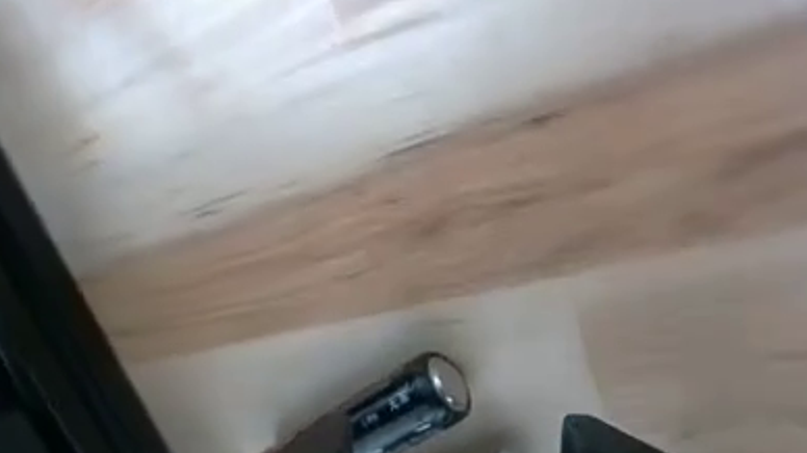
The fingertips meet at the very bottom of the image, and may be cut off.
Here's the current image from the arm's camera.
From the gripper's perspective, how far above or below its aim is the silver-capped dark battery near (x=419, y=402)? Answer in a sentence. Viewed through the wrist-mounted camera, the silver-capped dark battery near (x=419, y=402) is displaced vertically from the gripper's boresight by 0.3 centimeters up.
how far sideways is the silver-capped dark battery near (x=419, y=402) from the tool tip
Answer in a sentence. The off-center distance of the silver-capped dark battery near (x=419, y=402) from the gripper centerline is 0.5 centimeters left.
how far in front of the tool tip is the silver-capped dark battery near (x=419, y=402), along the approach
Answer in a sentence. Moving straight along its axis, the tool tip reaches the level of the silver-capped dark battery near (x=419, y=402) after 1.0 centimeters.
